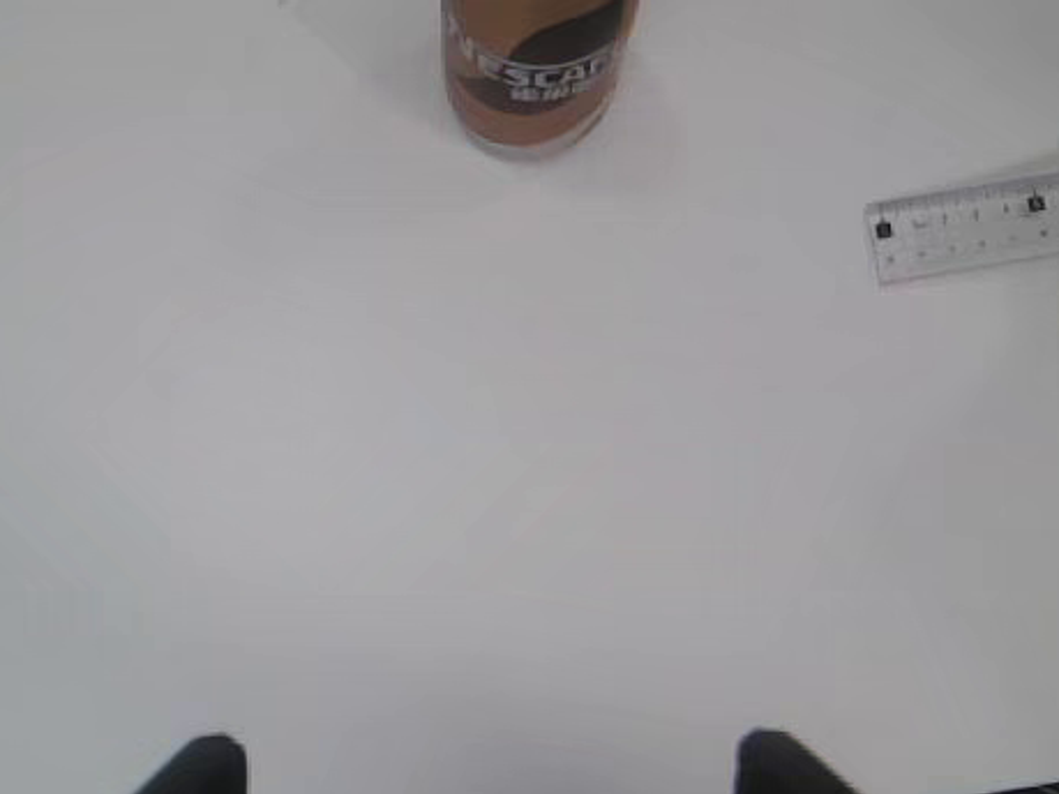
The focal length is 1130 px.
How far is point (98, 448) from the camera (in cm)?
38.4
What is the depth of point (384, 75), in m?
0.39
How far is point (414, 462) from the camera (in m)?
0.38
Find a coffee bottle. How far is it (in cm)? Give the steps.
Position in the image: (529, 63)
Opposite edges: (446, 77), (614, 77)
Apparent size = 614 − 446 = 168 px
Physical size ≈ 5.2 cm
Depth = focal length × physical size ÷ apparent size = 1130 × 5.2 ÷ 168 = 35.0 cm
